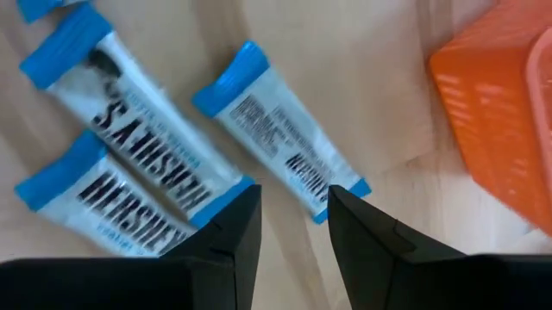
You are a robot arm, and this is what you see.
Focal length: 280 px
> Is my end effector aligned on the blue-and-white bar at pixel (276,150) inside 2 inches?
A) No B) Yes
B
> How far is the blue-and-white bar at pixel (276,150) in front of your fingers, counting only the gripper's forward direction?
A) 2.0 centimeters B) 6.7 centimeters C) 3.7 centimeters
A
